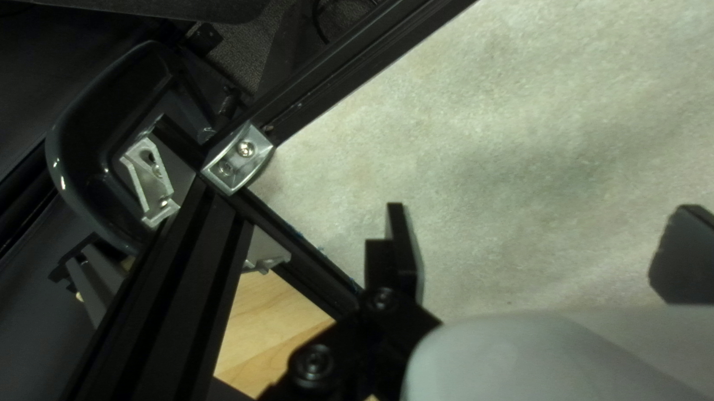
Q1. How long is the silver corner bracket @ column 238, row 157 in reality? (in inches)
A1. around 1.4 inches

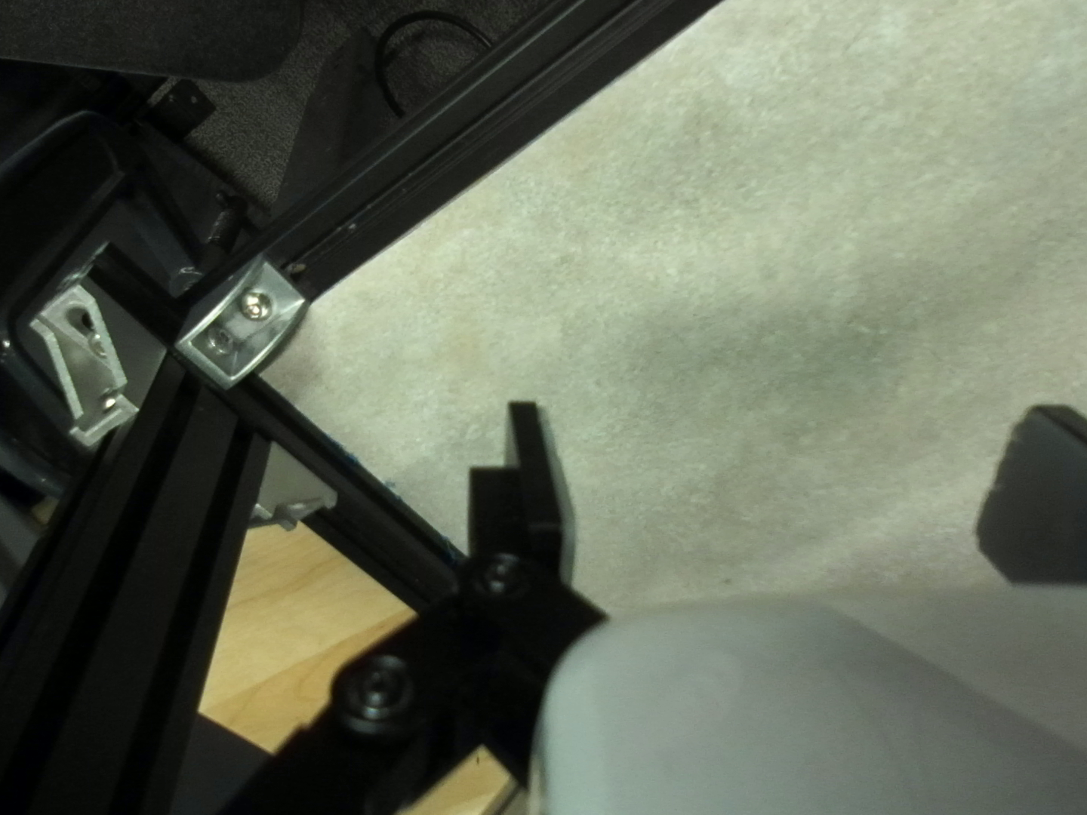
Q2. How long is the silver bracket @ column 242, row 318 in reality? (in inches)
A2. around 1.4 inches

